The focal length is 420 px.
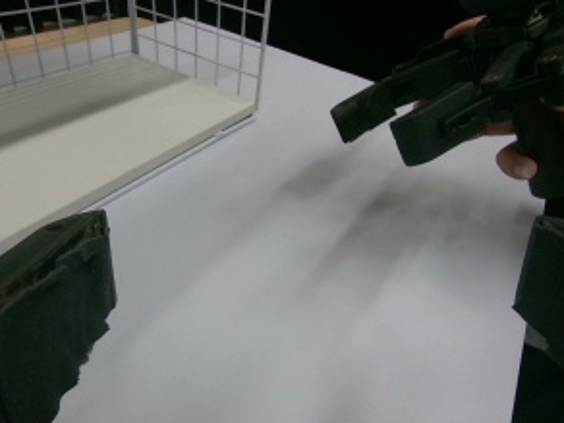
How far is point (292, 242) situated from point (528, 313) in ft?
0.586

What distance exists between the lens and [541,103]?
9.01 inches

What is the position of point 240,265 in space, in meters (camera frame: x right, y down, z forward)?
(-0.024, 0.031, 0.243)

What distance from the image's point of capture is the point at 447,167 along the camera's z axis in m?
0.370

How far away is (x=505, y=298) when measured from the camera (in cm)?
25.3

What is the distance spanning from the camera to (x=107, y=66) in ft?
1.308

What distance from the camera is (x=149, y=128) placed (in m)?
0.320

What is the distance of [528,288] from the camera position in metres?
0.093

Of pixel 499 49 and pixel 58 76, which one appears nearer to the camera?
pixel 499 49

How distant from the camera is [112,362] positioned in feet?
0.609

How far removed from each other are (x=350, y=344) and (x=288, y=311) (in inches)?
1.40

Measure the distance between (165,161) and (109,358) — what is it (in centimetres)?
15.5

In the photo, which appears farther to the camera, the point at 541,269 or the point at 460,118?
the point at 460,118

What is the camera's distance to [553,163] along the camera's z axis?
245 mm

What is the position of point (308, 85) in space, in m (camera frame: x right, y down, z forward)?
(0.029, -0.139, 0.467)

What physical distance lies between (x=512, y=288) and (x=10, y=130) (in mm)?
350

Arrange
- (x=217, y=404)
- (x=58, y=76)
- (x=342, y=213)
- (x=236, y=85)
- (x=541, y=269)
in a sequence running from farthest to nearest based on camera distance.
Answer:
(x=236, y=85) → (x=58, y=76) → (x=342, y=213) → (x=217, y=404) → (x=541, y=269)

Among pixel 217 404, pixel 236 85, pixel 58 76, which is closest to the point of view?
pixel 217 404

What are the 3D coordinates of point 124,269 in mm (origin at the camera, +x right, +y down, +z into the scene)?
(-86, 32, 227)

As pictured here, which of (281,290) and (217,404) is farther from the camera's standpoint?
(281,290)

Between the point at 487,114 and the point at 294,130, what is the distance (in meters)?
0.215

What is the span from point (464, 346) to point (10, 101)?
358 millimetres

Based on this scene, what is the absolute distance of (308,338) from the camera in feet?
0.691
